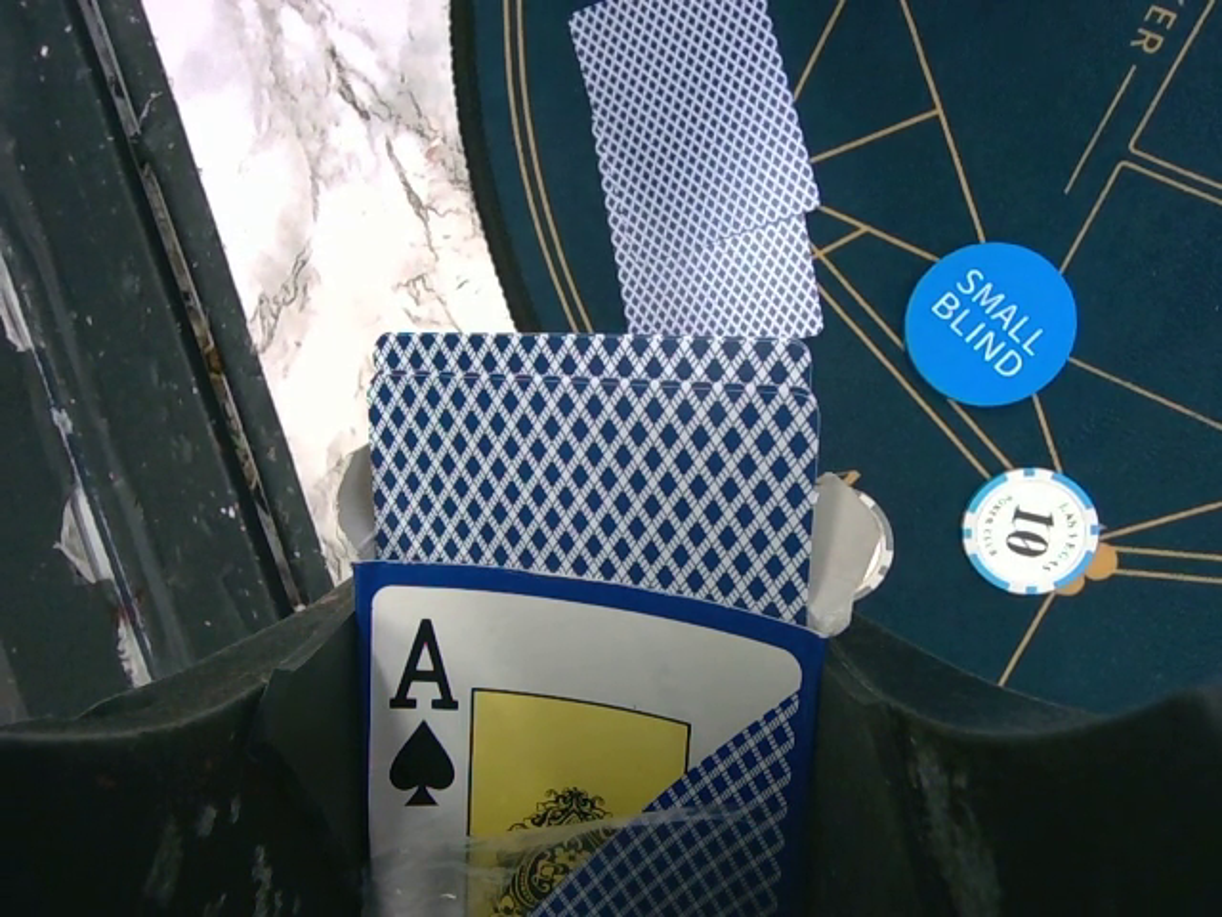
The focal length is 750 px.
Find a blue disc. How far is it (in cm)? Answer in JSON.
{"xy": [990, 323], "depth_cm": 23.0}
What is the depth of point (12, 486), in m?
0.302
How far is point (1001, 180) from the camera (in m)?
0.231
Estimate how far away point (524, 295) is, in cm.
26.0
